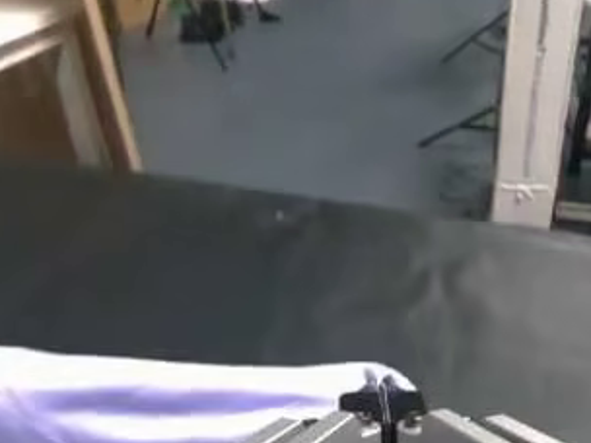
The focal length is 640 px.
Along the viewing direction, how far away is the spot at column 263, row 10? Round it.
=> ~409 cm
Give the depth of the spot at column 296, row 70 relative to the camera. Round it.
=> ~327 cm
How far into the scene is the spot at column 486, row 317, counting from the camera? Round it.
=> ~39 cm
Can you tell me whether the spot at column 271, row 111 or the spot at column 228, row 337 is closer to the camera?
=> the spot at column 228, row 337
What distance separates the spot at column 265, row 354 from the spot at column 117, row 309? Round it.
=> ~11 cm
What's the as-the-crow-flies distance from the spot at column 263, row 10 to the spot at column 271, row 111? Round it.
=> ~151 cm
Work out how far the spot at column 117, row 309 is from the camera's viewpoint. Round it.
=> ~43 cm
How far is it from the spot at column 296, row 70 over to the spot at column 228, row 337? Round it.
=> ~299 cm
